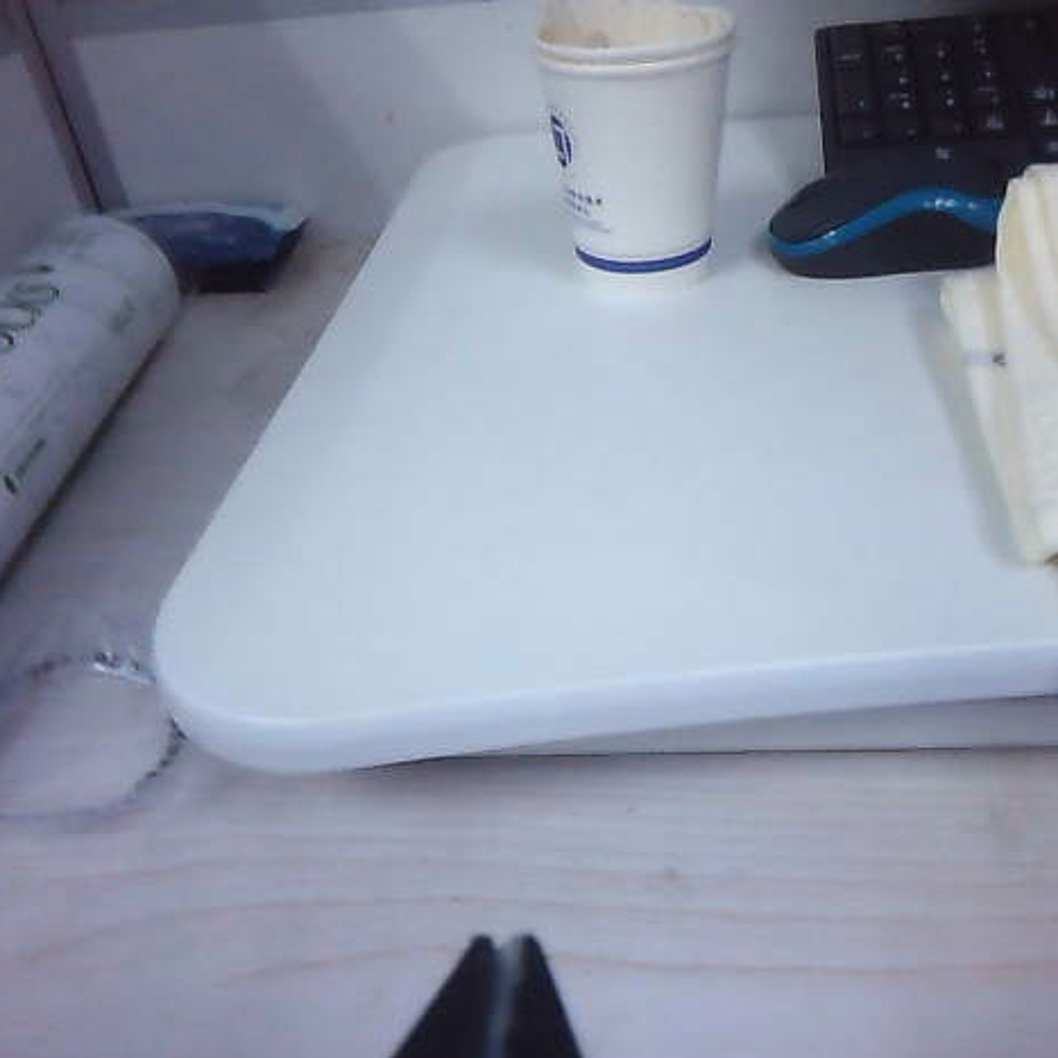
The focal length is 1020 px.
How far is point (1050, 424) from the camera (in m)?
0.270
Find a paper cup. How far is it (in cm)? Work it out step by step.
Location: (640, 107)
Edges: (637, 48), (677, 280)
Apparent span = sqrt((677 - 637)^2 + (280 - 48)^2) = 235 px
Actual span ≈ 8.6 cm
Distance = focal length * actual span / apparent span = 1020 * 8.6 / 235 = 37.3 cm
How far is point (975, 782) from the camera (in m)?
0.270
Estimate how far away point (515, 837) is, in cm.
26.7
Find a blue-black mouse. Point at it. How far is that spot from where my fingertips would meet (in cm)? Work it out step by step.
Where the fingertips would meet: at (510, 958), depth ≈ 9.5 cm
Blue-black mouse: at (900, 209), depth ≈ 38.4 cm
Forward = object depth - fingertip depth = 38.4 - 9.5 = 28.9 cm
Right of the fingertips ≈ 11.7 cm
Down from the fingertips ≈ -16.4 cm
Distance = sqrt(forward^2 + right^2 + down^2) = sqrt(28.9^2 + 11.7^2 + (-16.4)^2) = 35.2 cm
